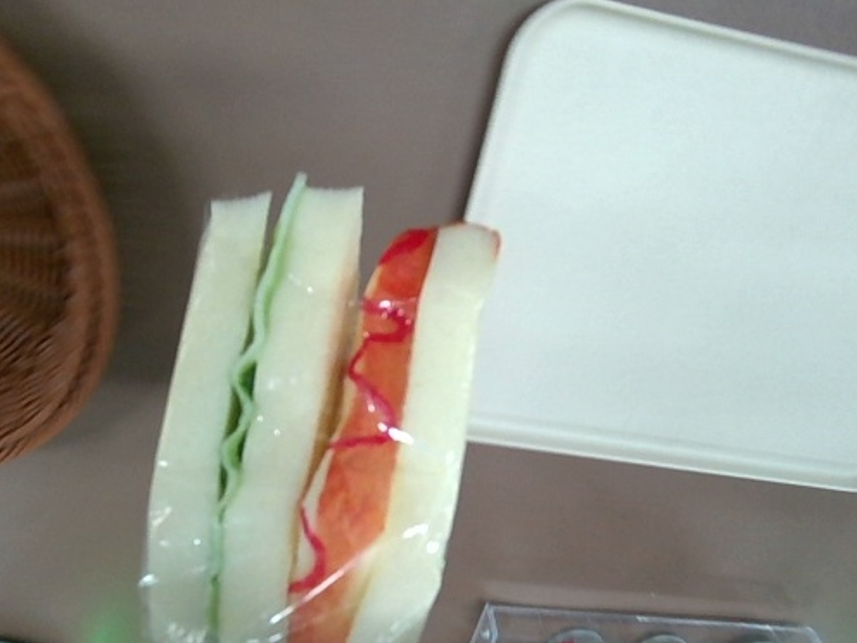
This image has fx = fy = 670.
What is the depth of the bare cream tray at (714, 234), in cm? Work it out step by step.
Actual size: about 28.3 cm
Edge pixels: (676, 467), (733, 30)
Size in the image = sqrt((733 - 676)^2 + (467 - 30)^2) = 441 px
Distance from the camera = focal length * actual size / size in the image = 670 * 28.3 / 441 = 43.0 cm
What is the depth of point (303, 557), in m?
0.110
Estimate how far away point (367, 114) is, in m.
0.356
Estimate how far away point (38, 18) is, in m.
0.325
